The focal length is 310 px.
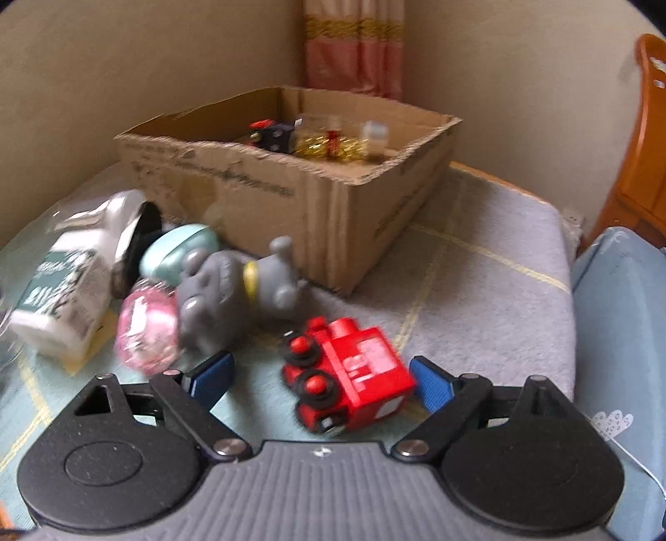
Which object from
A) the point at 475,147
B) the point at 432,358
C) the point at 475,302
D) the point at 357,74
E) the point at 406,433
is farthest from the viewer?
the point at 475,147

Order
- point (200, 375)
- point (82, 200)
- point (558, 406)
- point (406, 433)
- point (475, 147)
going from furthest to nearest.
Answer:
point (475, 147) > point (82, 200) > point (406, 433) > point (200, 375) > point (558, 406)

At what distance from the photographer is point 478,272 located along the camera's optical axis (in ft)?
0.686

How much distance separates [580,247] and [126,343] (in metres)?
1.065

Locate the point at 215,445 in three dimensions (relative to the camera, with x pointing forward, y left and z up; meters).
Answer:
(0.056, 0.022, -0.034)

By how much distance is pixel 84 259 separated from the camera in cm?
15.0

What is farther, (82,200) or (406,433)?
(82,200)

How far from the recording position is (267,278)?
0.149 metres

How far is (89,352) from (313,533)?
184 millimetres

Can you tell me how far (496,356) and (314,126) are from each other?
0.266 metres

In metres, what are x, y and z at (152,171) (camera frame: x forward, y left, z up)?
(0.213, 0.137, 0.092)

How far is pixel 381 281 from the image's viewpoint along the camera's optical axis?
20.0cm

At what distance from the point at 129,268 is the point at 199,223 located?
2.60 inches

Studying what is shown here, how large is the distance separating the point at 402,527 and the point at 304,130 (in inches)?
12.55

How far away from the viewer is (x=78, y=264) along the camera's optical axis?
0.146m

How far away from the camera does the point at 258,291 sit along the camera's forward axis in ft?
0.488

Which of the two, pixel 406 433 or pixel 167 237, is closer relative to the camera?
pixel 406 433

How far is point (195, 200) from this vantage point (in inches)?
8.01

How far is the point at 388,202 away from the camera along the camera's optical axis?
0.170 m

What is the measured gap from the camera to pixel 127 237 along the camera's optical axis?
180 mm

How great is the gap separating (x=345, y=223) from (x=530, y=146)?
0.928 metres

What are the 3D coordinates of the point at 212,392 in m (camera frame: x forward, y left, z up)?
(0.111, 0.042, -0.042)
